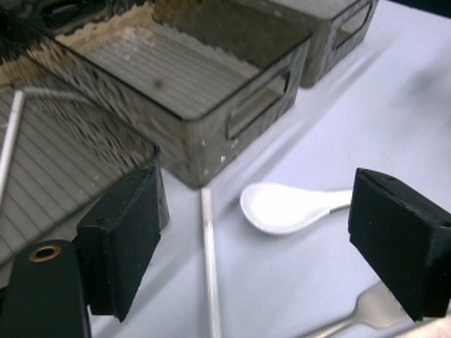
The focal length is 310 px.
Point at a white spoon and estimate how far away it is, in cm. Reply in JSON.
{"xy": [288, 207], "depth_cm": 23.4}
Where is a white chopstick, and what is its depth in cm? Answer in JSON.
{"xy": [210, 259], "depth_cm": 21.3}
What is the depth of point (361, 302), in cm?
19.7
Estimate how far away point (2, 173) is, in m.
0.248
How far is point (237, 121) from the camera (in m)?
0.252
